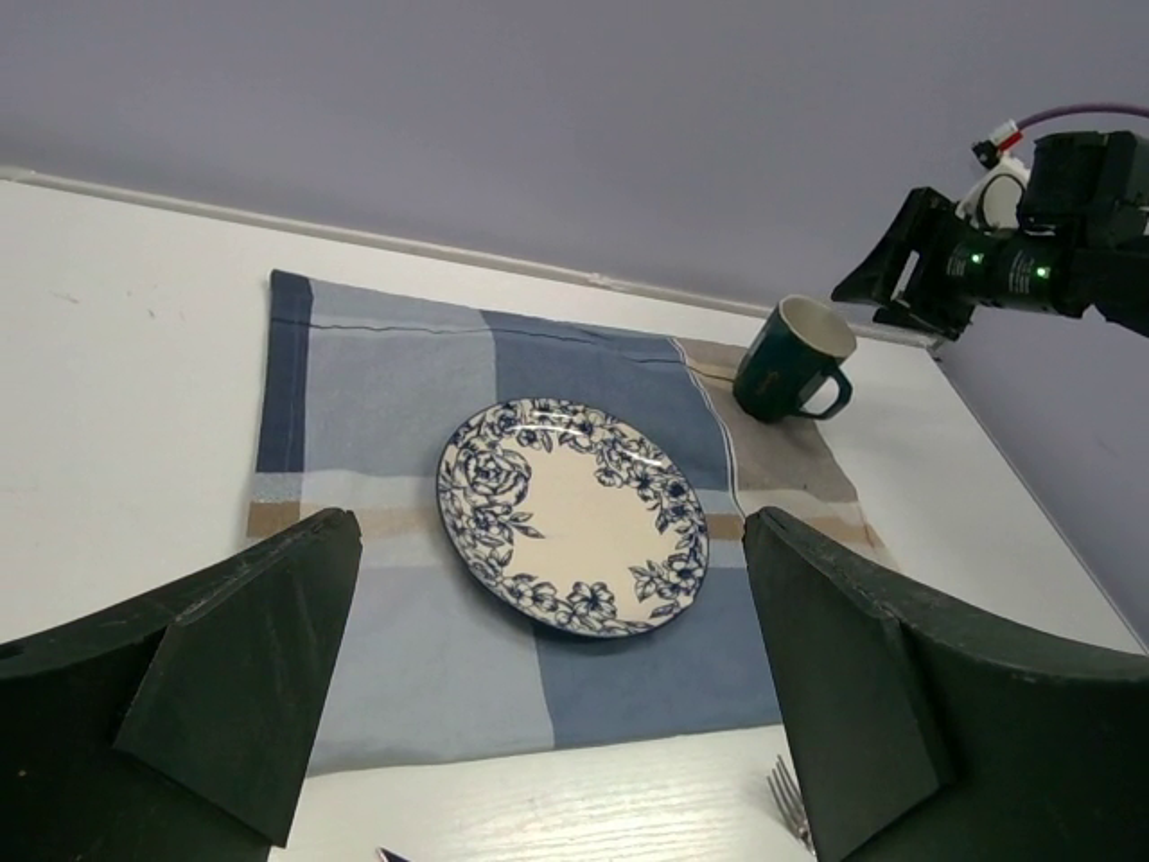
Find the real distance, not the image one, between the plate at pixel 575,518 and the mug at pixel 789,361. Report lengths in inches. Digits only. Answer: 10.4
Could you tell me the width of the mug at pixel 789,361 (inches)? Digits only. Answer: 4.3
Is the plate at pixel 575,518 nearer to the camera than the mug at pixel 789,361, or the other way round? Answer: plate
